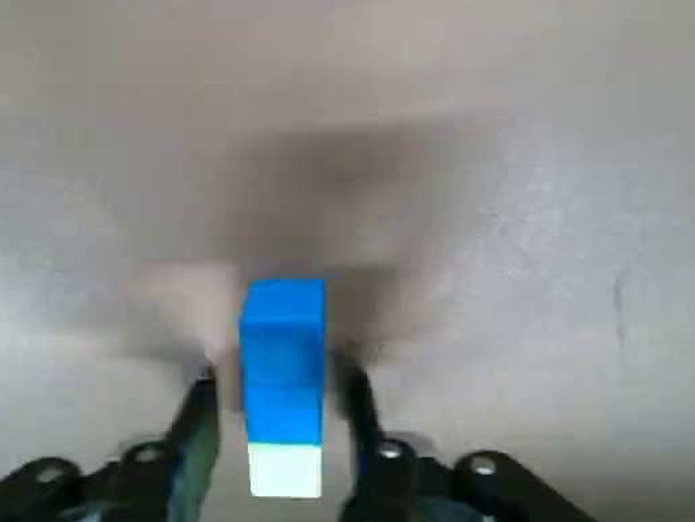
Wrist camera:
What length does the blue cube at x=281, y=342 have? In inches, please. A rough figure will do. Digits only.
2
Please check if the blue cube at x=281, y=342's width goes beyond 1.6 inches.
No
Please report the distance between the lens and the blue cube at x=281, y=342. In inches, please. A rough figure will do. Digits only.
5
